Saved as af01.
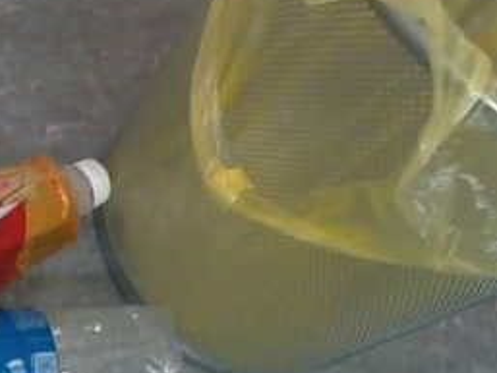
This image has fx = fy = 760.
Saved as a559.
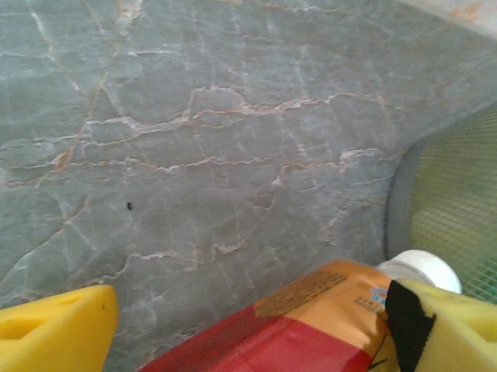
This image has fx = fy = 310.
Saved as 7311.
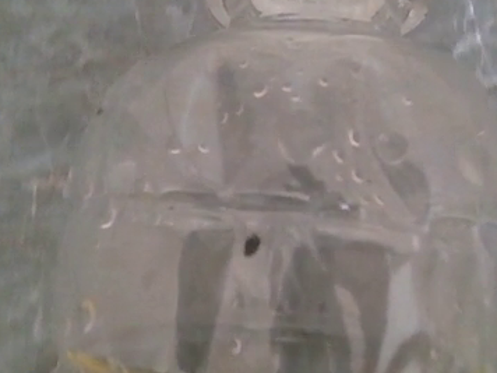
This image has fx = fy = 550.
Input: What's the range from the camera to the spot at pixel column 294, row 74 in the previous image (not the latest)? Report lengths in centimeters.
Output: 18.4 centimeters.
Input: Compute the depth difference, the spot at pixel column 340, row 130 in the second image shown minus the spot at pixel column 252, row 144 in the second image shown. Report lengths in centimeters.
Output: 3.0 centimeters.
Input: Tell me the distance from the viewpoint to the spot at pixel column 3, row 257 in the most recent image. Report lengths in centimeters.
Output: 10.9 centimeters.
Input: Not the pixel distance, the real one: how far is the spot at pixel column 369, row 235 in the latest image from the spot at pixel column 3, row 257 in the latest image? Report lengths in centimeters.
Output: 7.8 centimeters.
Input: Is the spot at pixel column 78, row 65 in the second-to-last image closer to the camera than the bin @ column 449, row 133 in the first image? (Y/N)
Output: Y.
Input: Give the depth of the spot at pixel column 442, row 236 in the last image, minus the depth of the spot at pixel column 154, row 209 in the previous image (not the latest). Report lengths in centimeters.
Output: -6.3 centimeters.
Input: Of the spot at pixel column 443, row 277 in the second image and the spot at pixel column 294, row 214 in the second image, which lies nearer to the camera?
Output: The spot at pixel column 443, row 277 in the second image.
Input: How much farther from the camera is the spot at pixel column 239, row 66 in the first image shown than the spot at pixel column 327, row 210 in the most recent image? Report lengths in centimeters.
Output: 27.6 centimeters.
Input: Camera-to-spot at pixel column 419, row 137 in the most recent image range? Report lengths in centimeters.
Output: 6.9 centimeters.
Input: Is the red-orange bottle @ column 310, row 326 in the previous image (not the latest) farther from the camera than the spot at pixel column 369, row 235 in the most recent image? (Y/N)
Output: Y.
